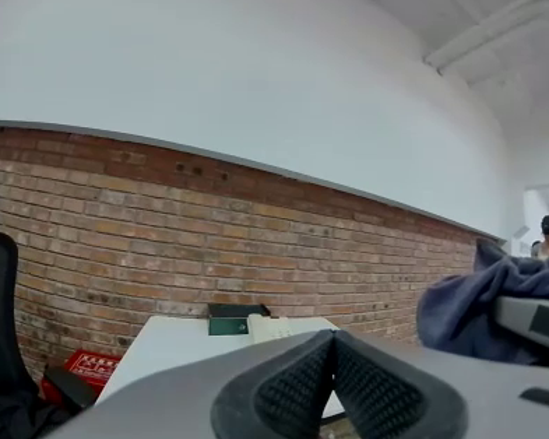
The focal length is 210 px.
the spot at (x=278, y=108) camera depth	89.9cm
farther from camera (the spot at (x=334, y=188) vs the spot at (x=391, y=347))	the spot at (x=334, y=188)
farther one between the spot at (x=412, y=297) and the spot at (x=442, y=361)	the spot at (x=412, y=297)
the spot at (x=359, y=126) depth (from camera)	101.1cm
